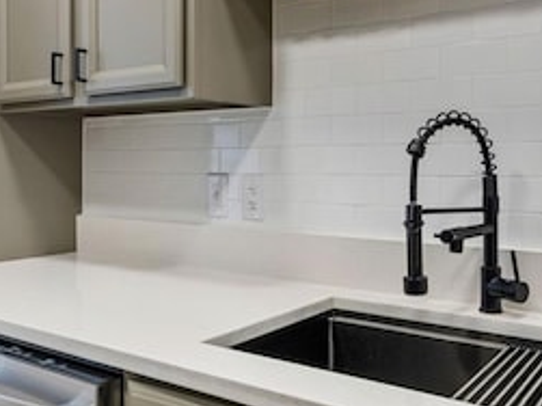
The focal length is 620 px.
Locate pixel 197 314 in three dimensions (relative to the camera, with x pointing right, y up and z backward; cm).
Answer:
(-15, -24, -140)

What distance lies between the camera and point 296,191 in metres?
1.74

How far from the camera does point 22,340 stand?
136 cm

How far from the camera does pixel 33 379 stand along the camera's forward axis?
130 cm

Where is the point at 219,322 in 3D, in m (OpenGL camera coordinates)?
(-0.10, -0.24, -1.32)

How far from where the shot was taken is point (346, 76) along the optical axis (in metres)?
1.63

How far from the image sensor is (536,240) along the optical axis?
135 cm

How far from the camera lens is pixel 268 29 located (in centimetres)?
177

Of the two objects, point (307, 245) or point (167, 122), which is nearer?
point (307, 245)

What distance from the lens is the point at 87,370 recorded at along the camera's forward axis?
1.25 meters

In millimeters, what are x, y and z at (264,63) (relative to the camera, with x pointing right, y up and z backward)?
(-13, 399, -1753)

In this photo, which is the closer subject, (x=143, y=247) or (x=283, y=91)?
(x=283, y=91)

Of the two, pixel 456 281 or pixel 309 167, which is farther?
pixel 309 167

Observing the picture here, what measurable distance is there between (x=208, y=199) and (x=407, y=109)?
28.0 inches

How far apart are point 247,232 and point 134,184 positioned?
540mm

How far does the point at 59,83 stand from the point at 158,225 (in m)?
0.53

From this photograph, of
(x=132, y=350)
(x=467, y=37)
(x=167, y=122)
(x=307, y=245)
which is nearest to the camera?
(x=132, y=350)

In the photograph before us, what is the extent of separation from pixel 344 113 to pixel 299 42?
0.26 meters

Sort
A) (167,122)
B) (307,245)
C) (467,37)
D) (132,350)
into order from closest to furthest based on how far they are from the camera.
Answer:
(132,350) → (467,37) → (307,245) → (167,122)

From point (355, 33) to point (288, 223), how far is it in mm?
555

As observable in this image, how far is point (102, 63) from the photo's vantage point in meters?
1.73

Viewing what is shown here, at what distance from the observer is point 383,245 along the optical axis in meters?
1.55

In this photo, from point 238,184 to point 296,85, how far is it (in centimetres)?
35
